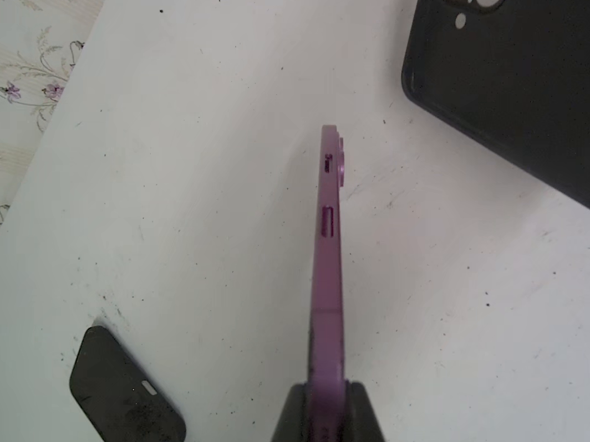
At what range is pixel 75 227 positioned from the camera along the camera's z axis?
0.447 meters

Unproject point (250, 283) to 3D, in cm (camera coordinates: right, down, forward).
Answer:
(-3.4, 4.6, 30.7)

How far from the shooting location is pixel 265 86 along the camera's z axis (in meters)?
0.306

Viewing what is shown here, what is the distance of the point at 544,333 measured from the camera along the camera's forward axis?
19.6 centimetres

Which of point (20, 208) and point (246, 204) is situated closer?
point (246, 204)

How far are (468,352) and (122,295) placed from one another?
0.326 m

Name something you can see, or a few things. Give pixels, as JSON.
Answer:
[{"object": "purple phone", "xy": [326, 255]}]

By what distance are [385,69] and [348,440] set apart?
0.227 meters

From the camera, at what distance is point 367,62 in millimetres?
256

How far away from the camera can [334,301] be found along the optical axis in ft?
0.289

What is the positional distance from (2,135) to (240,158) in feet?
1.215

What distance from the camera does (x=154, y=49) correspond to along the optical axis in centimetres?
38.7

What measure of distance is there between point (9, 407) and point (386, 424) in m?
0.486

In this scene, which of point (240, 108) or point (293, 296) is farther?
point (240, 108)

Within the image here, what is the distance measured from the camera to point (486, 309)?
21.2 centimetres

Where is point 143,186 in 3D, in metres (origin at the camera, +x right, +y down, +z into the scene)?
(-0.149, -0.034, 0.386)

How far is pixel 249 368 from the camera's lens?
12.03 inches

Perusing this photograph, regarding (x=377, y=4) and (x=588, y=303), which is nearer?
(x=588, y=303)
